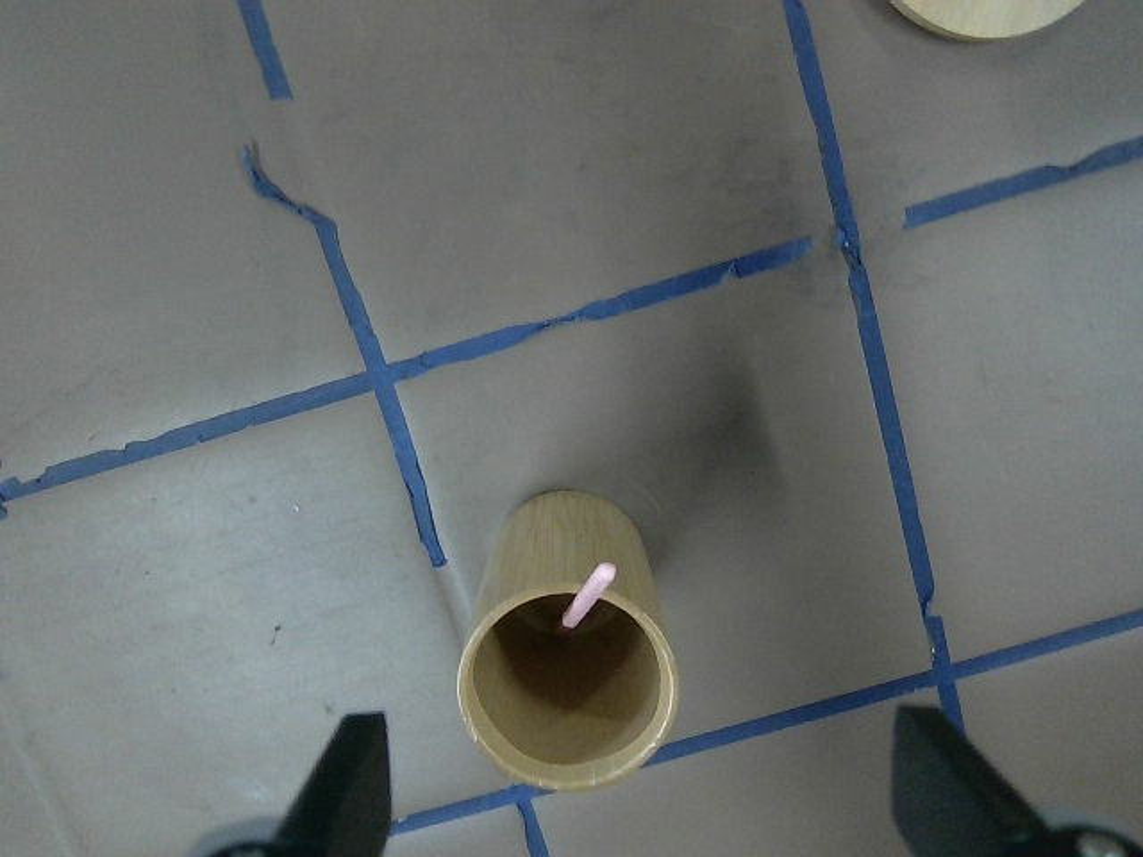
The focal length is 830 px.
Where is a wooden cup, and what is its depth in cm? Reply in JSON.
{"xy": [568, 709], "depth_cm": 35.3}
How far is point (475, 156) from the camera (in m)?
0.385
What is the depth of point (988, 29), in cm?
36.9
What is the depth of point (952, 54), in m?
0.381
